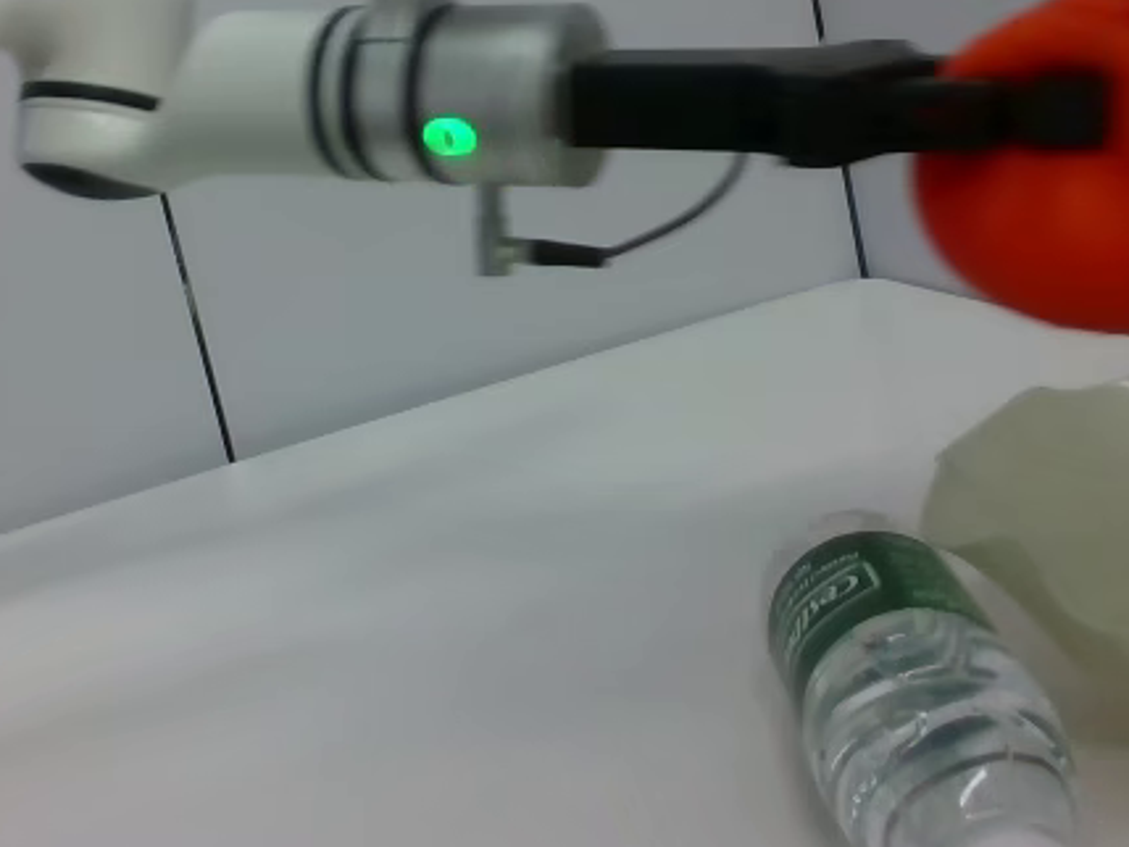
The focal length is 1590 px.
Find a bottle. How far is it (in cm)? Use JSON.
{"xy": [935, 745], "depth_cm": 36.9}
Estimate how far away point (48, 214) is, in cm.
88.6
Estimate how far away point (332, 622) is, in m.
0.66
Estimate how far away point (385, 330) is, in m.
0.94
